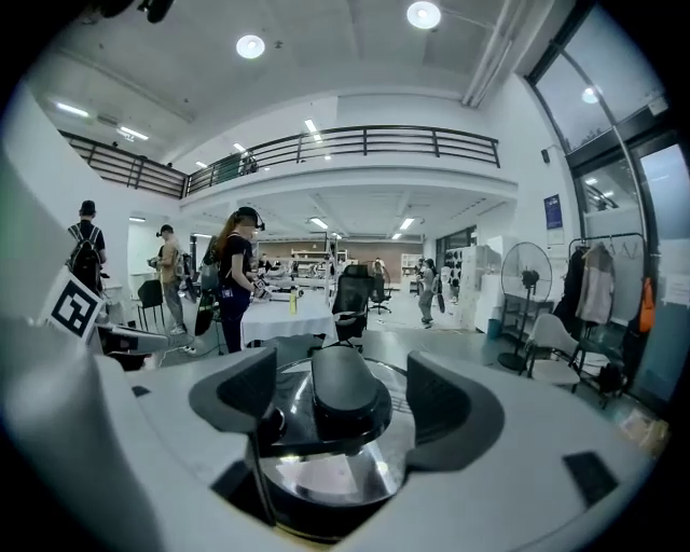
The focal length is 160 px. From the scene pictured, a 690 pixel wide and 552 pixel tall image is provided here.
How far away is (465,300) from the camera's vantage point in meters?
3.052

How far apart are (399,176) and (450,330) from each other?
286.5cm

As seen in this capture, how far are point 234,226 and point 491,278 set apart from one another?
363.8 centimetres

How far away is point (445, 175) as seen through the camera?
209.9 centimetres

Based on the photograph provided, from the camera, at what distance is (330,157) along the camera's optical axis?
2411mm

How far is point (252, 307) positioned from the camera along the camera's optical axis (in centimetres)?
121.8

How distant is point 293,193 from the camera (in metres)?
2.771

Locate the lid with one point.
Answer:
(357, 463)

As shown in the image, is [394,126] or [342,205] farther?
[342,205]

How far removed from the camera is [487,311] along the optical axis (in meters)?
2.220

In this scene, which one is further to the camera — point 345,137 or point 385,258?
point 385,258

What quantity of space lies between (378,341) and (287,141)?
13.619 ft

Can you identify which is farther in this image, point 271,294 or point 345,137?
point 345,137

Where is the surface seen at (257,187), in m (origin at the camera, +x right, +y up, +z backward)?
(-1.673, 1.691, -2.787)

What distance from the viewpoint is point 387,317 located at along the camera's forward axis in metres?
3.817

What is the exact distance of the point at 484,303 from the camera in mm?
2336

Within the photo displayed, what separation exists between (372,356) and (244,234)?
1.891 meters

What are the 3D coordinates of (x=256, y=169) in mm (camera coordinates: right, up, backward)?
(-1902, 2281, -3011)
